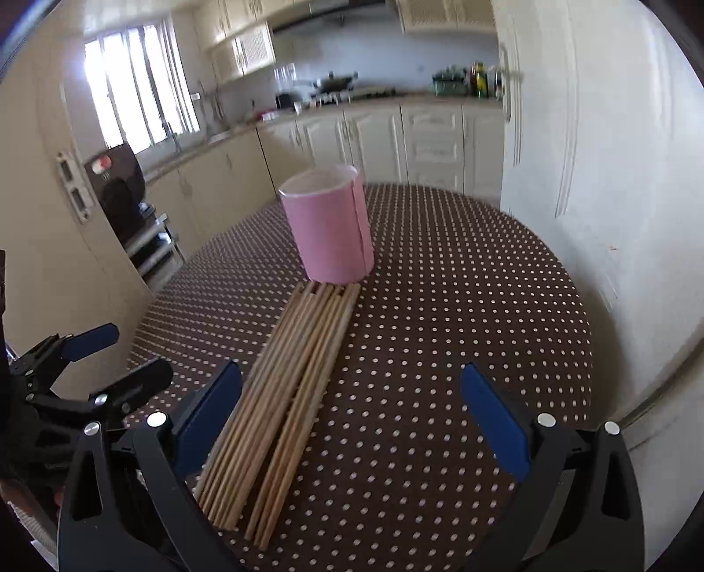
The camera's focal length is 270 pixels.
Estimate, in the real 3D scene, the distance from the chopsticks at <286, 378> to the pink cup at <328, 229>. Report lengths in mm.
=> 136 millimeters
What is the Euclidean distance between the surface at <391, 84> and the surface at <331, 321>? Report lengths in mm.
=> 2114 millimeters
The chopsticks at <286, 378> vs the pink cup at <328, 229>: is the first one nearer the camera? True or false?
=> true
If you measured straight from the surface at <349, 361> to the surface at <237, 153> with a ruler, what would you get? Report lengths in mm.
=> 1978 millimeters
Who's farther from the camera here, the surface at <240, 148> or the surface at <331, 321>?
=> the surface at <240, 148>
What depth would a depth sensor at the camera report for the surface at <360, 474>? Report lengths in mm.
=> 152 millimeters
